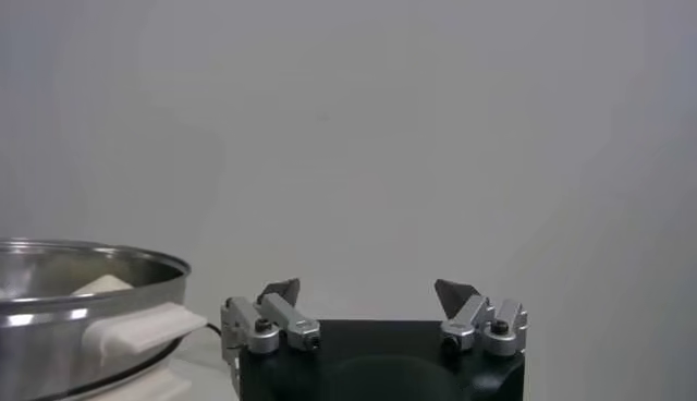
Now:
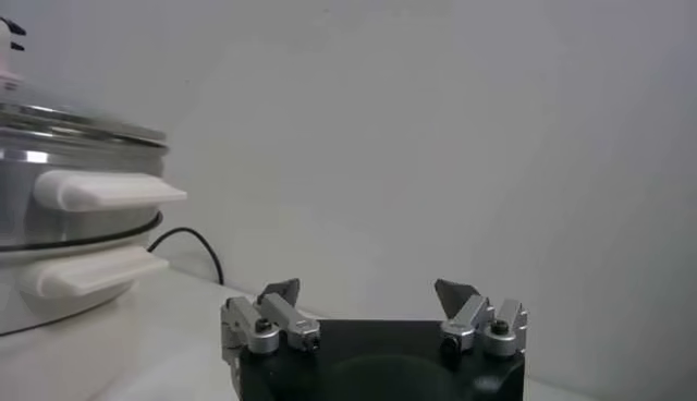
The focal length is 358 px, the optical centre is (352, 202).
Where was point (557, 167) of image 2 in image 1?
[549, 249]
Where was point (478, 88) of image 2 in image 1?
[467, 180]
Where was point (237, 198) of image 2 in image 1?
[252, 290]
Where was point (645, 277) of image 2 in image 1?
[654, 355]
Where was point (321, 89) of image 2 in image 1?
[325, 187]
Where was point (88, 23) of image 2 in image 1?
[121, 138]
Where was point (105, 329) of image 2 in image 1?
out of view
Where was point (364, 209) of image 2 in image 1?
[371, 296]
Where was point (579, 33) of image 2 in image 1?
[553, 127]
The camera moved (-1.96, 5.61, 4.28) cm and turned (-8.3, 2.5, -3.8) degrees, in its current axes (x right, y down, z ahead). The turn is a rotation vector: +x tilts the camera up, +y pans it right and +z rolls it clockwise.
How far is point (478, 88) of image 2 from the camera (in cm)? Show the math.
Match in image 1: (467, 180)
Lens distortion: small
Corrected for the turn = (467, 180) rotated by (8.3, -2.5, 3.8) degrees = (455, 135)
Parallax in y = 135 - 88 = 47 px
Pixels from centre = 135 - 202 = -67 px
Depth = (focal length * move down - pixels from centre * move ahead) / parallax = (358 * 5.61 - (-67) * 4.28) / 47 = (2008.38 - (-286.76)) / 47 = 2295.14 / 47 = 48.8 cm
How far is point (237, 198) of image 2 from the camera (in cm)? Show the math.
Match in image 1: (252, 290)
Lens distortion: small
Corrected for the turn = (252, 290) rotated by (8.3, -2.5, 3.8) degrees = (234, 230)
Parallax in y = 230 - 198 = 32 px
Pixels from centre = 230 - 202 = 28 px
Depth = (focal length * move down - pixels from centre * move ahead) / parallax = (358 * 5.61 - 28 * 4.28) / 32 = (2008.38 - 119.84) / 32 = 1888.54 / 32 = 59.0 cm
